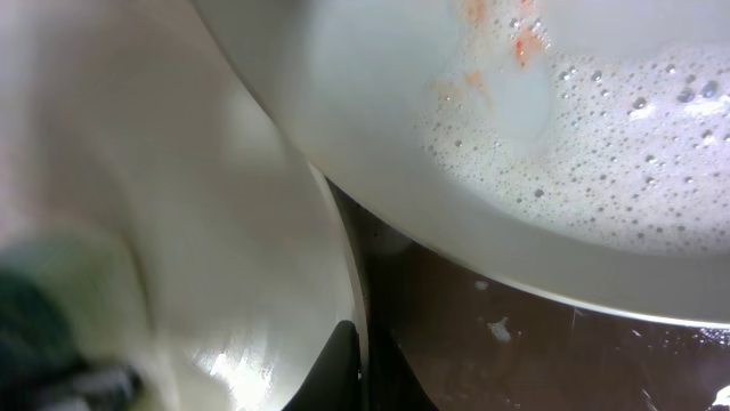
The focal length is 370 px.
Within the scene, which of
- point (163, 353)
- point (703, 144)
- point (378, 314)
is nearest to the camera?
point (703, 144)

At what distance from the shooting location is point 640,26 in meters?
0.071

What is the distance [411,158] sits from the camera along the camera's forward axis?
88 millimetres

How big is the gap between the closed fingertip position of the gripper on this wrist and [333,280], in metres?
0.017

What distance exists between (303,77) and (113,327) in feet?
0.342

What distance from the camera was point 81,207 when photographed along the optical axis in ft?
0.401

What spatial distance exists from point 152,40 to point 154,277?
0.072 metres

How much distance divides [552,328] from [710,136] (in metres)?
0.051

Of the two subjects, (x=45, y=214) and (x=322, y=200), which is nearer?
(x=322, y=200)

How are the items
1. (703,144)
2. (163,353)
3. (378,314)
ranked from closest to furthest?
(703,144)
(378,314)
(163,353)

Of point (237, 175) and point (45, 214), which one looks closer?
point (237, 175)

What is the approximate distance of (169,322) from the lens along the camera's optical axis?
0.396ft

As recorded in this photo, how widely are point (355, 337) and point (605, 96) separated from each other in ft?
0.241

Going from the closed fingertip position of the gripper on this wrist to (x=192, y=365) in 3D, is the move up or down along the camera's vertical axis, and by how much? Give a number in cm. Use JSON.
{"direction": "down", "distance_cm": 1.8}

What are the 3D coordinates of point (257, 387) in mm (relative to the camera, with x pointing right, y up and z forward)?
(-33, -57, 115)

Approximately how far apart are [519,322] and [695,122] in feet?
0.181

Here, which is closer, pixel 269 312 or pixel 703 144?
pixel 703 144

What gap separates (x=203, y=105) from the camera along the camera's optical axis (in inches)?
3.98

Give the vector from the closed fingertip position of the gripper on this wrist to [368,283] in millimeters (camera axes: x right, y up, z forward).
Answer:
(2, 14, 5)

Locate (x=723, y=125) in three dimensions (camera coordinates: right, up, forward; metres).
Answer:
(0.069, 0.015, 0.070)

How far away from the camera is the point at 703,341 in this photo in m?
0.080

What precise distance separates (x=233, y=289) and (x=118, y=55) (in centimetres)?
7.6

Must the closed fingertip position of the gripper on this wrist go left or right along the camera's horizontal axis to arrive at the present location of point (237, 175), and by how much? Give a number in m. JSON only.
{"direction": "left", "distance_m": 0.034}

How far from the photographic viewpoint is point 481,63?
0.261 feet

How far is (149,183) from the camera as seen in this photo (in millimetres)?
112

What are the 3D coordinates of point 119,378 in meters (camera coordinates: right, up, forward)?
(-0.078, -0.056, 0.118)

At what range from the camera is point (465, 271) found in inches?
3.58
